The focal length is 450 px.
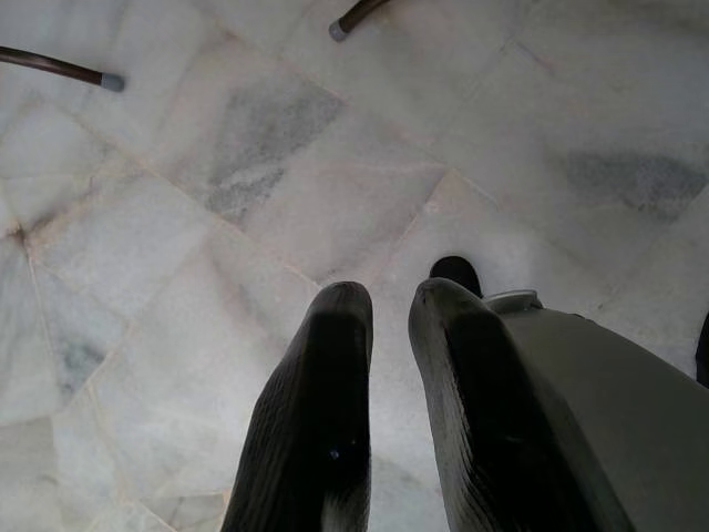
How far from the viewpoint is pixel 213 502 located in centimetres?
72.3

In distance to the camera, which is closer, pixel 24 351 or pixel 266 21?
pixel 266 21

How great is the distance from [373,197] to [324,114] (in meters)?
0.149

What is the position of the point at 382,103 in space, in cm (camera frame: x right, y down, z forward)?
(3.9, -23.8, 66.5)

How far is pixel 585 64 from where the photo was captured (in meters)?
0.618

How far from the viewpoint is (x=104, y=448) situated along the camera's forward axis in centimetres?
76.0

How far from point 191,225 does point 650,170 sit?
67.8 centimetres

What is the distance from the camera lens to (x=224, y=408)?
2.351 feet

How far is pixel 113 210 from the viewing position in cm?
75.5

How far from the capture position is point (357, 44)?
673mm

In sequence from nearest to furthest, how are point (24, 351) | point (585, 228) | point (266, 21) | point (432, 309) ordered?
point (432, 309) → point (585, 228) → point (266, 21) → point (24, 351)

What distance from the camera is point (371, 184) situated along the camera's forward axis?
66.8 centimetres

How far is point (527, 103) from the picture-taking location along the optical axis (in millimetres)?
630

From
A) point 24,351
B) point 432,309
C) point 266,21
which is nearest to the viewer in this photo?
point 432,309

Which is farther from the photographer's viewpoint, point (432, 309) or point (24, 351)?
point (24, 351)

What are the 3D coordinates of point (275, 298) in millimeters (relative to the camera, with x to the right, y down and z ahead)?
(-125, 52, 697)

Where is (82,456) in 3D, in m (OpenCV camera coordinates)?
(-0.467, 0.327, 0.768)

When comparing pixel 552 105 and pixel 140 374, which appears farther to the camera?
pixel 140 374

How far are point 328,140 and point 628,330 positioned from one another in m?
0.502

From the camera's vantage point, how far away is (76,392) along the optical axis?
77.0cm

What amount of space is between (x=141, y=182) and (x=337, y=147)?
336 millimetres

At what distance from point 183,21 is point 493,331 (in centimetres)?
83.5

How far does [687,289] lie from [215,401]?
2.303 ft
